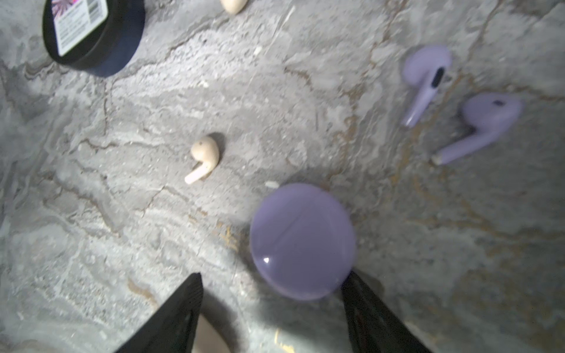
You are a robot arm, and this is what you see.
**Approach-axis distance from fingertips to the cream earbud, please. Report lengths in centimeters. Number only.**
4.5

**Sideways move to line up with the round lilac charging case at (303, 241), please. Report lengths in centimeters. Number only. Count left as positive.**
-1.2

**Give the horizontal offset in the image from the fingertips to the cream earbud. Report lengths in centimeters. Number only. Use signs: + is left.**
+4.3

